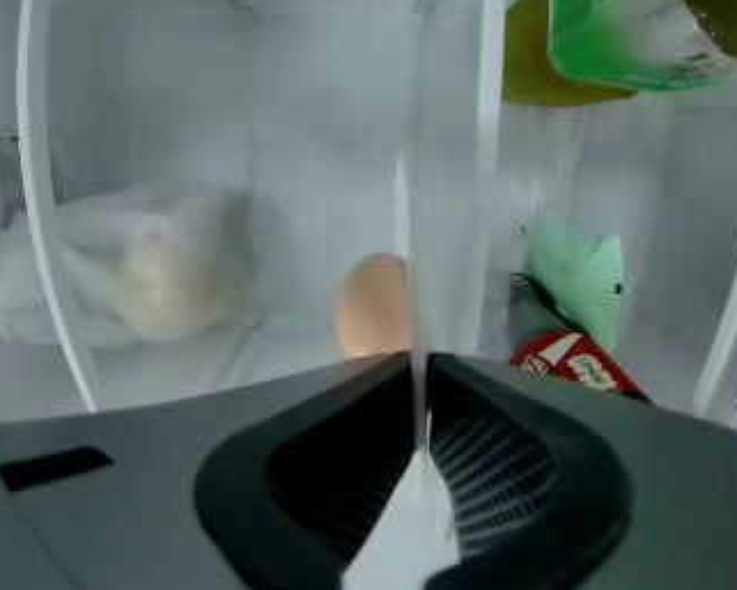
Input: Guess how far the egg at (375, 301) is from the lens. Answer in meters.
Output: The depth is 0.153 m.
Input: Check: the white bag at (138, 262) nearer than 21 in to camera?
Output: yep
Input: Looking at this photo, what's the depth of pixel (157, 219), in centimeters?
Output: The camera is 27.5 cm from pixel (157, 219).
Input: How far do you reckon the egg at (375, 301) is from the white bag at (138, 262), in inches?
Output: Close to 9.0 in.
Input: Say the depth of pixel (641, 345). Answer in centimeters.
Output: 41.2 cm from the camera.
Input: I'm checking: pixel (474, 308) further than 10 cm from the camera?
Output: yep
